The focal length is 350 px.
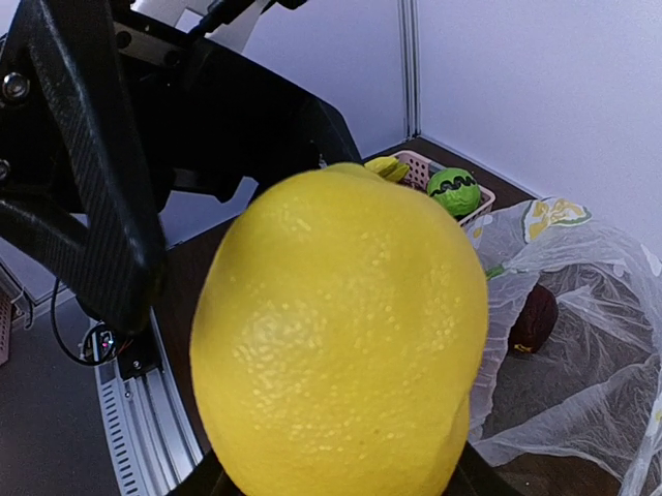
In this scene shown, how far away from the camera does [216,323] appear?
0.176 ft

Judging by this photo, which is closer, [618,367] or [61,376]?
[618,367]

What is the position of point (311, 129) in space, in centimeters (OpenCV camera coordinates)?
(-1.0, -4.8, 13.9)

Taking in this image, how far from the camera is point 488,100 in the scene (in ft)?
2.096

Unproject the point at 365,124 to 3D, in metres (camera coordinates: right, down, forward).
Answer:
(0.071, -0.294, 0.814)

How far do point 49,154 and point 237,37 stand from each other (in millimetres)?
129

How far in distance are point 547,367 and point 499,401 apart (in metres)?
0.084

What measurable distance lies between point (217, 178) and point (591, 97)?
23.72 inches

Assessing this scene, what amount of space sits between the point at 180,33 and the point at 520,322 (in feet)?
1.378

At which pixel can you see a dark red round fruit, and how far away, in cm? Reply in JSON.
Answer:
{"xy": [539, 317], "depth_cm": 36.1}

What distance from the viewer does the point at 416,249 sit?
0.178ft

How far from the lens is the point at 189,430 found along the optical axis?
0.364 metres

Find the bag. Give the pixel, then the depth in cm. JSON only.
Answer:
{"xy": [578, 311], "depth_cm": 41.7}

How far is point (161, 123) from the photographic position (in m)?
0.114

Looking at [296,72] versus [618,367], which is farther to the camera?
[296,72]

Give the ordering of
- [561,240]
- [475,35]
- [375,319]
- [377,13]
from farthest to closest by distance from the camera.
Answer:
[377,13] > [475,35] > [561,240] > [375,319]

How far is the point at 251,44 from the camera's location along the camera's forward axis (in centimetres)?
56.2

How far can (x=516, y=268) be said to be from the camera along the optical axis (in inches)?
6.27

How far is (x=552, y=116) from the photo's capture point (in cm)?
52.7
